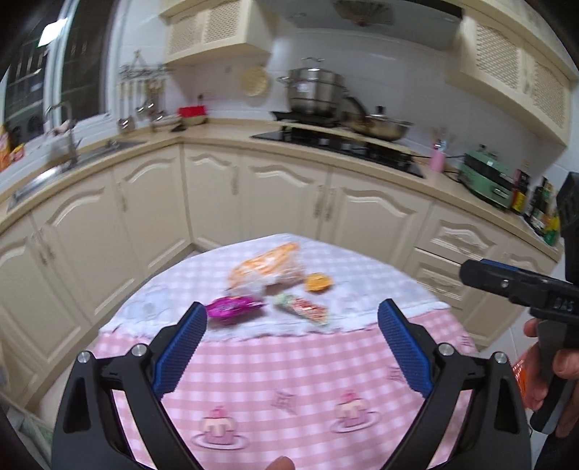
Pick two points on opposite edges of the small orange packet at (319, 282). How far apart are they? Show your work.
Physical size ~ 4.6 cm
Edges: (304, 284), (333, 281)
Size in pixels = sqrt((333 - 304)**2 + (284 - 281)**2) = 29 px
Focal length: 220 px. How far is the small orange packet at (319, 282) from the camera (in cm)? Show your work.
Distance = focal length * physical size / size in pixels = 220 * 4.6 / 29 = 34.9 cm
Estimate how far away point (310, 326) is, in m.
0.281
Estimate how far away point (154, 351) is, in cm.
6.7
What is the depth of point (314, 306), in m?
0.298
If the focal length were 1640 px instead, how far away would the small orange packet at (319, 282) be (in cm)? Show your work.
Distance = focal length * physical size / size in pixels = 1640 * 4.6 / 29 = 260.1 cm
